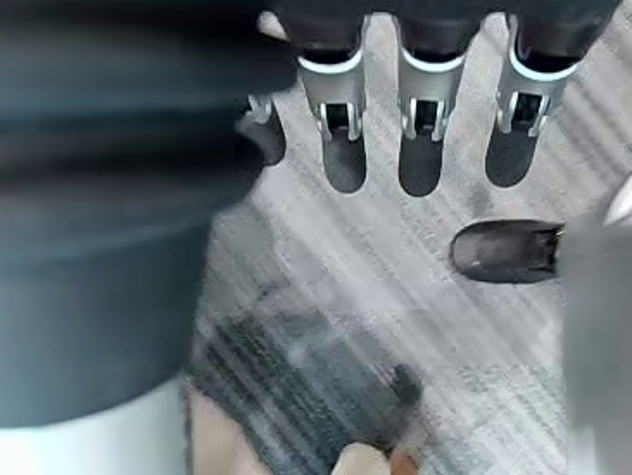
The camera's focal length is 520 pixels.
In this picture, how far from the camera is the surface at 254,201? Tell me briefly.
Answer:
The depth of the surface at 254,201 is 25.4 inches.
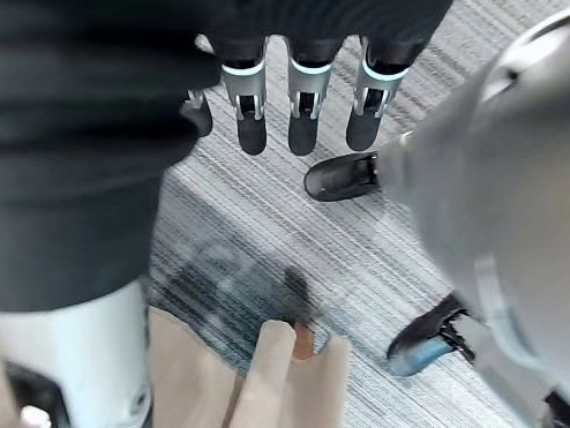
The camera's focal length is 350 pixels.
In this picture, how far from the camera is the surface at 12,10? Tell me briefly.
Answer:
The depth of the surface at 12,10 is 1.6 inches.
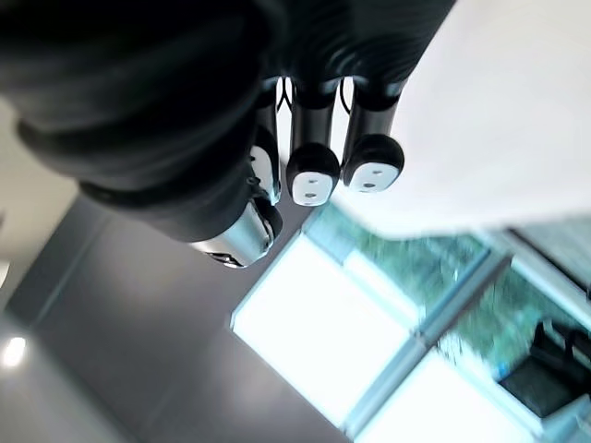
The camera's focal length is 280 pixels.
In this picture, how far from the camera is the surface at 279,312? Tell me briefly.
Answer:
The depth of the surface at 279,312 is 69.5 inches.
